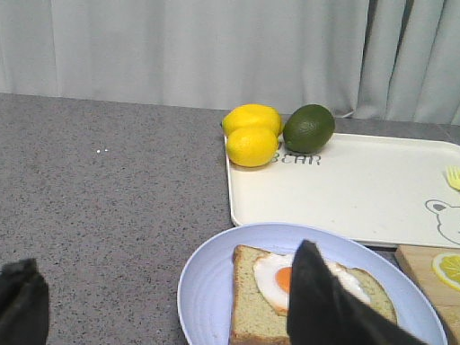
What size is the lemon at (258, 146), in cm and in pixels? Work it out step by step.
True span: about 7.1 cm
Endpoints: (225, 146), (278, 146)
Span in the image = 278 - 225 = 53 px
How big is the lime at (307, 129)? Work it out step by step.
True span: about 7.6 cm
Endpoints: (288, 149), (327, 110)
Span in the image = sqrt((327 - 288)^2 + (149 - 110)^2) = 55 px
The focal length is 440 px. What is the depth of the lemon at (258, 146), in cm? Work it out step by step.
Depth = focal length * true span / span in the image = 440 * 7.1 / 53 = 58.9 cm
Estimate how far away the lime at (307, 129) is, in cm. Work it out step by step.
Depth = focal length * true span / span in the image = 440 * 7.6 / 55 = 60.8 cm
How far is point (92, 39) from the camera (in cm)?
72.3
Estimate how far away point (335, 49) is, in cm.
72.0
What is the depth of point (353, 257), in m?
0.444
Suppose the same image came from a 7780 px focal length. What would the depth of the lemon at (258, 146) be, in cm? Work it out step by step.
Depth = focal length * true span / span in the image = 7780 * 7.1 / 53 = 1042.2 cm
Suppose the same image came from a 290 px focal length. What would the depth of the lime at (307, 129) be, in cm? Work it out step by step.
Depth = focal length * true span / span in the image = 290 * 7.6 / 55 = 40.1 cm
